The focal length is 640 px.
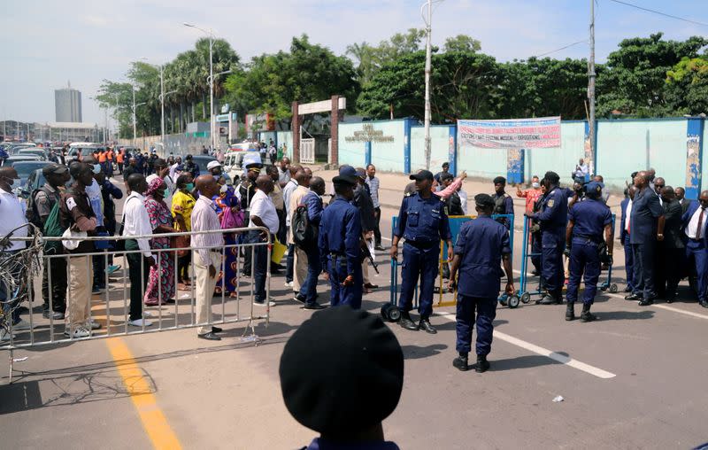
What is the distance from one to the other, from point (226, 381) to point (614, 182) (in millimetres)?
23178

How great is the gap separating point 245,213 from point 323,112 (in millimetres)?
36433

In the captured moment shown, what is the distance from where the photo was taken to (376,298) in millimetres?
9578

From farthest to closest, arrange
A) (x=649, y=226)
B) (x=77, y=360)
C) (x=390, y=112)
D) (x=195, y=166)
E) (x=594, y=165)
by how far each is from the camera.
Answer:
(x=390, y=112)
(x=594, y=165)
(x=195, y=166)
(x=649, y=226)
(x=77, y=360)

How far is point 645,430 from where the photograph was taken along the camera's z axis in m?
4.98

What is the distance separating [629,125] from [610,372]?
2115 cm

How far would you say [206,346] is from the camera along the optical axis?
7023 millimetres

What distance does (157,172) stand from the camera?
1389cm

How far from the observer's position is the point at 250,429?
4.96m

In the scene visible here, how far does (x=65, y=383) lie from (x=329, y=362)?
5.03 meters

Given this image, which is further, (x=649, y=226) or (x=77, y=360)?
(x=649, y=226)

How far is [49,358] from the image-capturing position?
6.56 metres

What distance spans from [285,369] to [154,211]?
23.9 feet

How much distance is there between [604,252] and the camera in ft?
27.8

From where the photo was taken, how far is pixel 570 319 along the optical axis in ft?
27.3

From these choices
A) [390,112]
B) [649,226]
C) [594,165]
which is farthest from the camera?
[390,112]

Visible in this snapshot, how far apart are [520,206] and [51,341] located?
1896cm

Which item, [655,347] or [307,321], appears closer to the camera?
[307,321]

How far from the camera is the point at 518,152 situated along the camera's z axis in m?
29.6

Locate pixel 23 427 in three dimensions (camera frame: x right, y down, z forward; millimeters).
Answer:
(-2549, 1559, 4961)

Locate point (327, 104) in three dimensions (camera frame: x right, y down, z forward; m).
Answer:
(-1.74, -7.99, 42.84)

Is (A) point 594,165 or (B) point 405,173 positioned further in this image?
(B) point 405,173

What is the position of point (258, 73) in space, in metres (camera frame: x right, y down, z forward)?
(-7.78, -12.41, 52.59)
